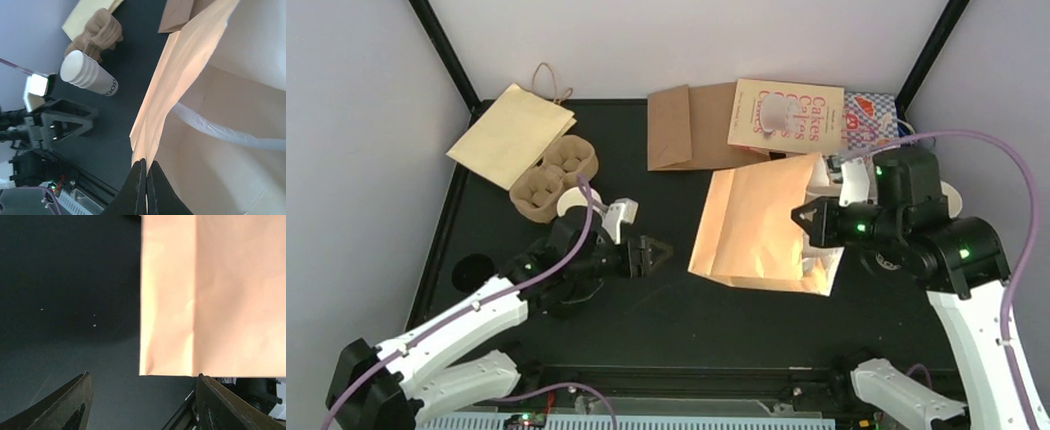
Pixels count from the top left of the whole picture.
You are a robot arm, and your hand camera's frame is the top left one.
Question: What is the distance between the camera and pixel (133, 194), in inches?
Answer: ~2.4 inches

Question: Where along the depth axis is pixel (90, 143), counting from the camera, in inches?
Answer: ~22.3 inches

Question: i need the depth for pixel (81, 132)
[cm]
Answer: ~30.9 centimeters

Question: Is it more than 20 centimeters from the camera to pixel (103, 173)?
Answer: yes

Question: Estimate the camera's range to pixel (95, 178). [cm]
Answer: ~51.8 centimeters

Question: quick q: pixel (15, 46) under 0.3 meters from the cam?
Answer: no

